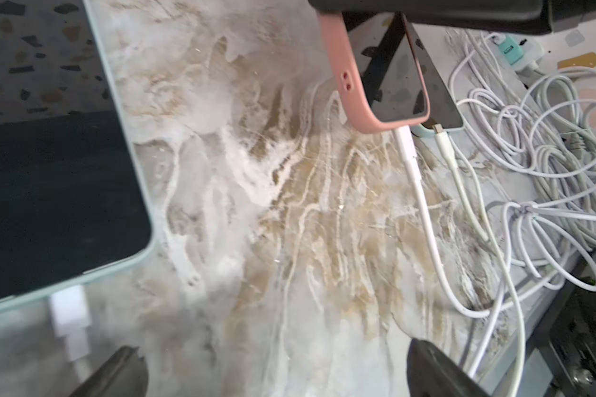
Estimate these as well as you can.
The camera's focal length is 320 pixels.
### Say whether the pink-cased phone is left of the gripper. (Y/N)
N

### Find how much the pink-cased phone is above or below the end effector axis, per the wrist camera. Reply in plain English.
7.8 cm up relative to the gripper axis.

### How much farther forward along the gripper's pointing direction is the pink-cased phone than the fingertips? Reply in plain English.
The pink-cased phone: 8.2 cm.

